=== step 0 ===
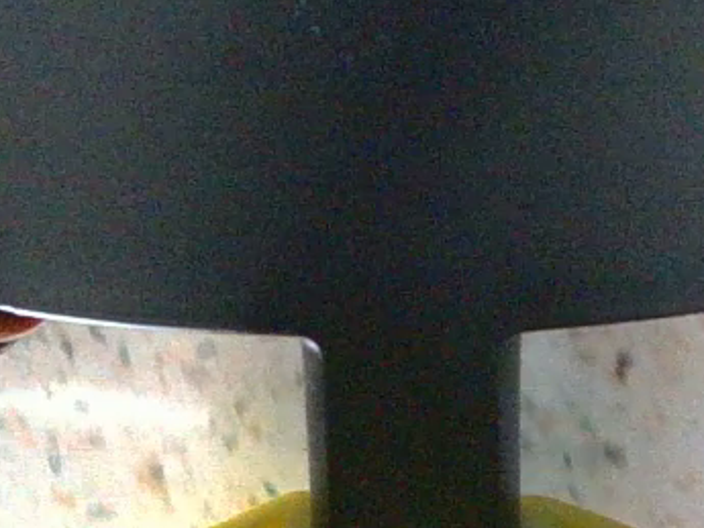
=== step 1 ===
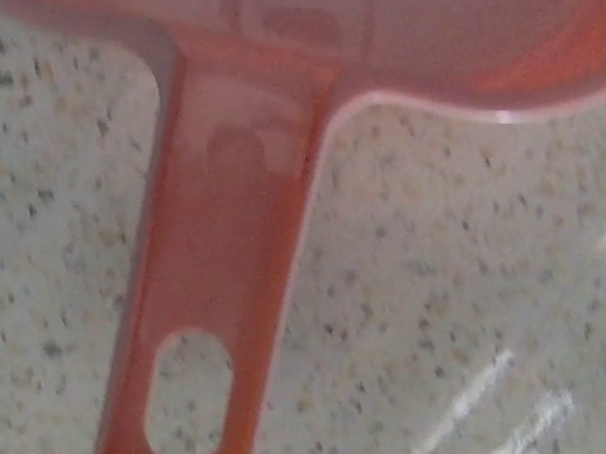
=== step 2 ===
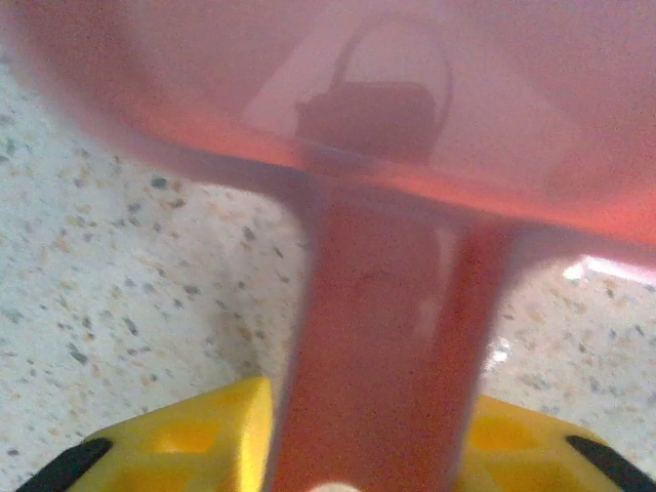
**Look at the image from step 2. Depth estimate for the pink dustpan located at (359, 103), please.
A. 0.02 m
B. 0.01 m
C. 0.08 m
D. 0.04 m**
C.

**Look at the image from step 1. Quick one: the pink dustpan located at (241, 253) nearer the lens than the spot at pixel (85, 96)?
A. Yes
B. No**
A.

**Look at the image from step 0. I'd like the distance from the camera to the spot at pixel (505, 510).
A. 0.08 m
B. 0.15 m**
A.

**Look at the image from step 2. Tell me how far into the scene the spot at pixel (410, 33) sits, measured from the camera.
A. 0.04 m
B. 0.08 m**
B.

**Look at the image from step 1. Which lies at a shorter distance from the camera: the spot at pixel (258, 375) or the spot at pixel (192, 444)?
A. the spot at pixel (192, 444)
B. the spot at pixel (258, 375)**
B.

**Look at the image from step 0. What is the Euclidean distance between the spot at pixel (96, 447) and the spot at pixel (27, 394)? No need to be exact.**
0.01 m

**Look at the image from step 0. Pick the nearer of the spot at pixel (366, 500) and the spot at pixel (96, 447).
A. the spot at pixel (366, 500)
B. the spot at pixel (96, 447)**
A.

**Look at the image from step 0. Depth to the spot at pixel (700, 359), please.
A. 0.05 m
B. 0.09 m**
B.

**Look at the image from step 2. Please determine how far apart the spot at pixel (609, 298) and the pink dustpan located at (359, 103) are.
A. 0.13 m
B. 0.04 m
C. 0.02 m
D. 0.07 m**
D.

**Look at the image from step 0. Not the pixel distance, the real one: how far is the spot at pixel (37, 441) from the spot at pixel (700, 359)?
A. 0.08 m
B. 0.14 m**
A.

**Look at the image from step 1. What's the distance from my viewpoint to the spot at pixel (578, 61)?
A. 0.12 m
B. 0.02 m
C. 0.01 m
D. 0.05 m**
A.

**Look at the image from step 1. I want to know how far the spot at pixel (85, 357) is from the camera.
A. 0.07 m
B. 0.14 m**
B.

